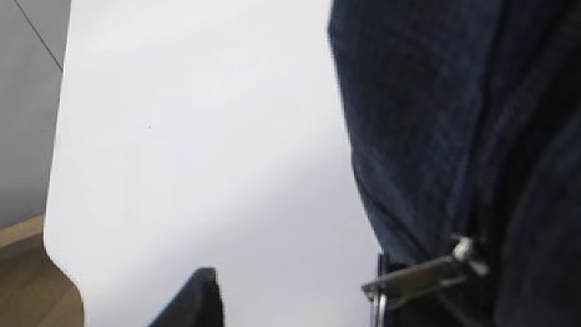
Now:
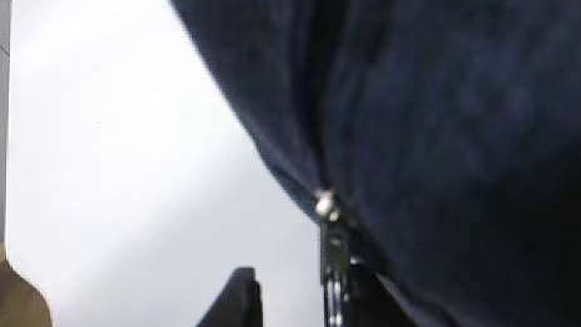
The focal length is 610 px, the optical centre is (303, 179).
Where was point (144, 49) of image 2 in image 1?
[201, 63]
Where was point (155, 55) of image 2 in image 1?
[212, 70]
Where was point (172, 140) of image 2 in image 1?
[222, 155]
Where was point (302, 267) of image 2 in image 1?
[343, 300]
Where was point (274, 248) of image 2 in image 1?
[316, 277]
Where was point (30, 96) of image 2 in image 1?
[83, 92]
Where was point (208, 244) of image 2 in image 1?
[250, 262]
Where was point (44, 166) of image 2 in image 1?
[90, 162]
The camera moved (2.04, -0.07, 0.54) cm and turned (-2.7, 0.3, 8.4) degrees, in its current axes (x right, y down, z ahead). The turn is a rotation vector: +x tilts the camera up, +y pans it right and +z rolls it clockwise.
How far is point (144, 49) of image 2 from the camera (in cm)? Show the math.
In image 1: (201, 63)
Lens distortion: small
Without the rotation = (201, 63) rotated by (2.7, -0.3, -8.4) degrees = (179, 50)
Shift in x = 179 - 144 = 35 px
Pixels from centre = 179 - 303 = -124 px
Depth = (focal length · move right - pixels from centre · move ahead) / shift = (610 · 2.04 - (-124) · 0.54) / 35 = (1244.4 - (-66.96)) / 35 = 1311.36 / 35 = 37.5 cm
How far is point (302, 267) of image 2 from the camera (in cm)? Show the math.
In image 1: (343, 300)
Lens distortion: small
Without the rotation = (343, 300) rotated by (2.7, -0.3, -8.4) degrees = (355, 264)
Shift in x = 355 - 302 = 53 px
Pixels from centre = 355 - 303 = 52 px
Depth = (focal length · move right - pixels from centre · move ahead) / shift = (610 · 2.04 - 52 · 0.54) / 53 = (1244.4 - 28.08) / 53 = 1216.32 / 53 = 22.9 cm
